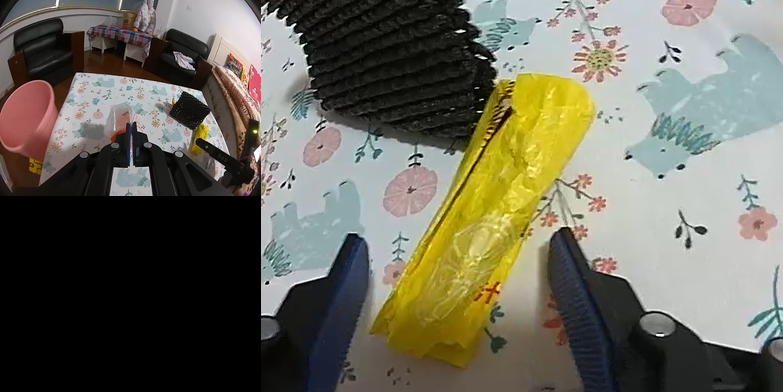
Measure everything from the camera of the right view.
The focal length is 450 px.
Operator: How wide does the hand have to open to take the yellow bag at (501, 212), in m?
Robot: About 0.027 m, judging by the image.
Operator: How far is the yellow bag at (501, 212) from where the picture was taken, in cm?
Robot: The yellow bag at (501, 212) sits about 11.7 cm away.
